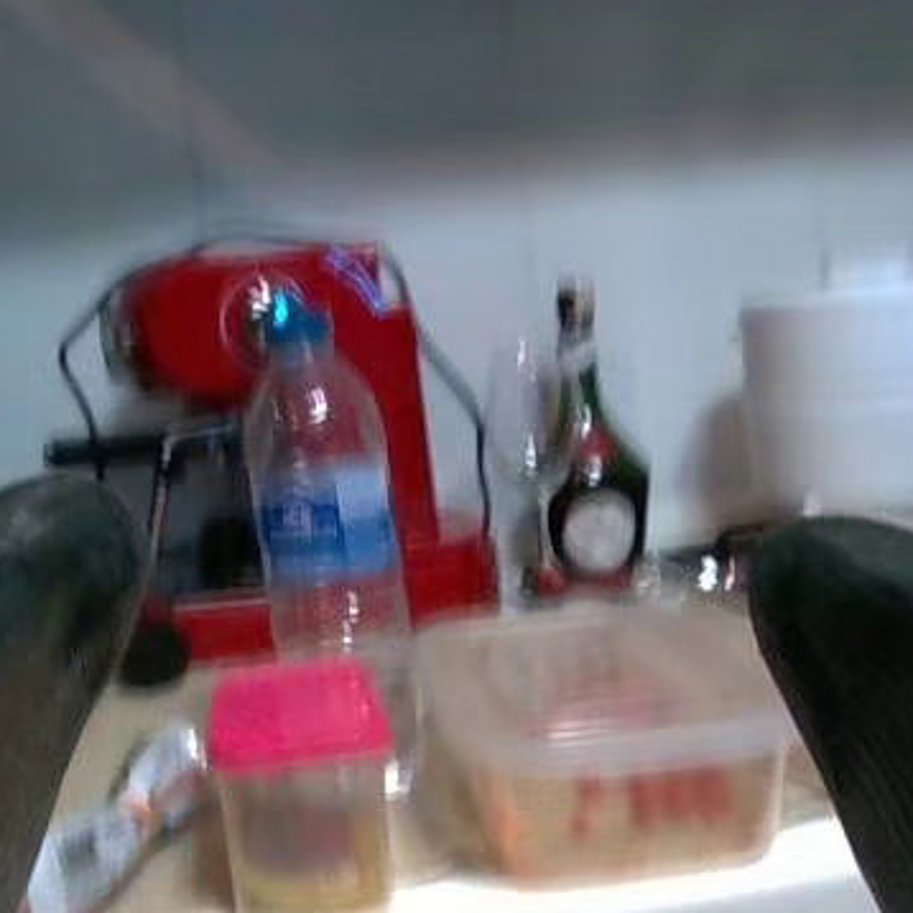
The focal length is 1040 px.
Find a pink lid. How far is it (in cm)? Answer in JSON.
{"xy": [307, 712], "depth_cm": 38.6}
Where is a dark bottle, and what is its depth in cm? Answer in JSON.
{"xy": [600, 506], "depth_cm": 81.5}
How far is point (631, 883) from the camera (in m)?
0.373
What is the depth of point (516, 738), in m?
0.371
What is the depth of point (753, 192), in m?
0.886
